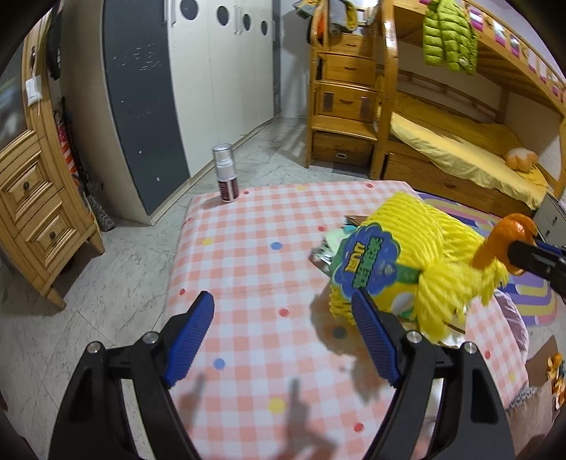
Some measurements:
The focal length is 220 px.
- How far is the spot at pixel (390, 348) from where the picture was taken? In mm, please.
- 66 mm
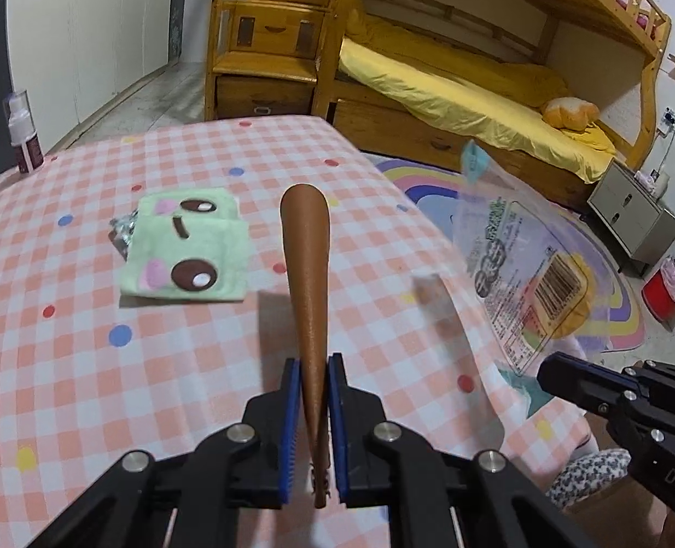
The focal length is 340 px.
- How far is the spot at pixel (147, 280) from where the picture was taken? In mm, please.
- 179 mm
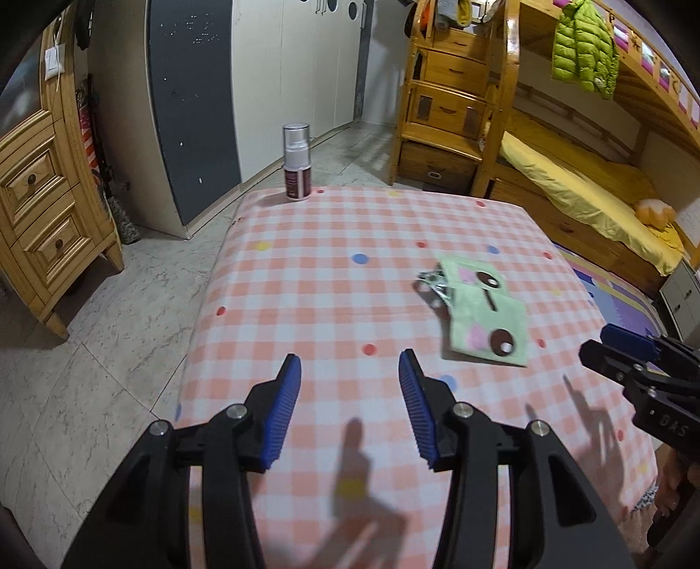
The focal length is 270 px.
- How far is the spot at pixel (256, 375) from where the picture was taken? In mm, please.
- 171 mm
